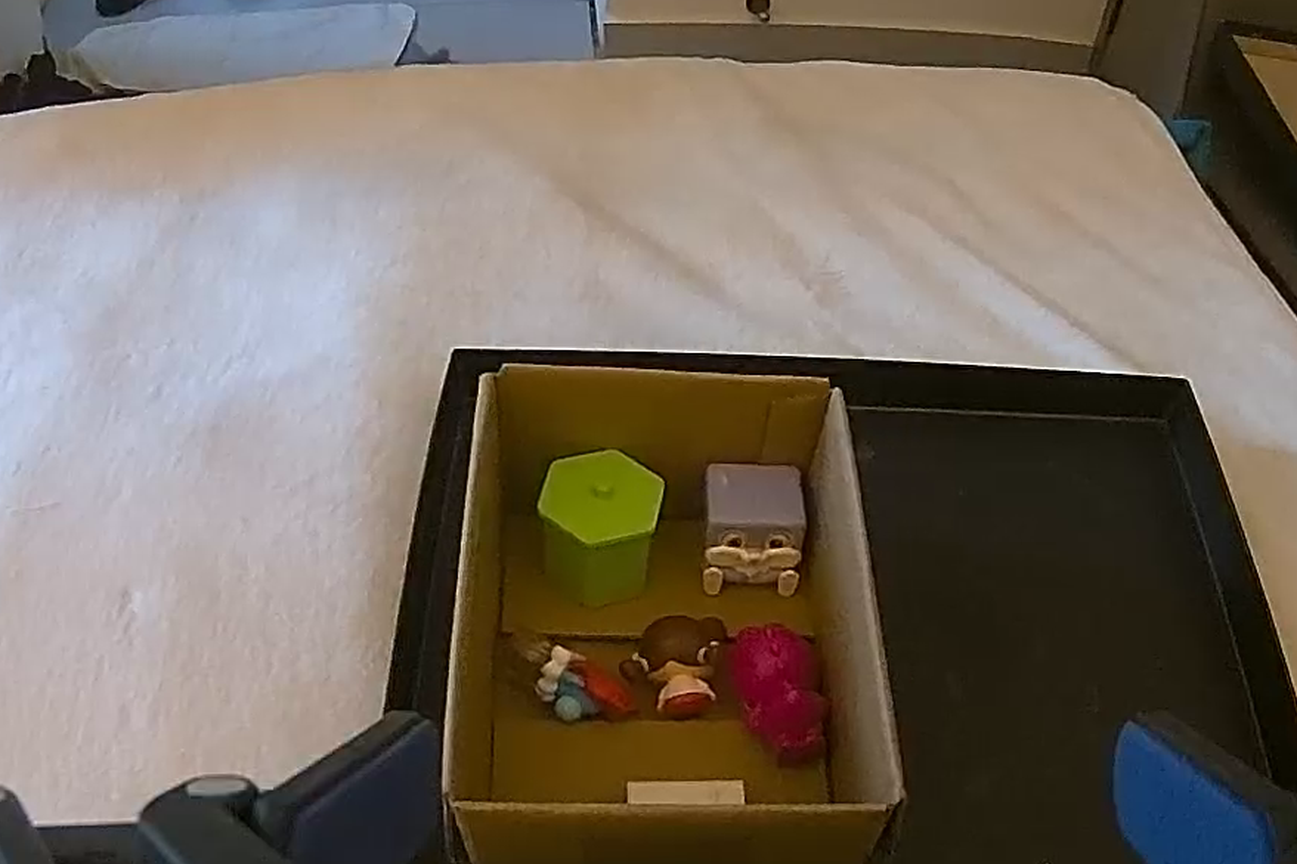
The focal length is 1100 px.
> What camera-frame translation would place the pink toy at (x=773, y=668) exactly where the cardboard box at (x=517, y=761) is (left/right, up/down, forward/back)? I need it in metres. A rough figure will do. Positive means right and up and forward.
-0.11, -0.04, -0.02
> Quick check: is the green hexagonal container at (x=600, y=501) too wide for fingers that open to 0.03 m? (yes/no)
yes
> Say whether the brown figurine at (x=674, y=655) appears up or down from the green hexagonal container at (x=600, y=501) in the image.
down
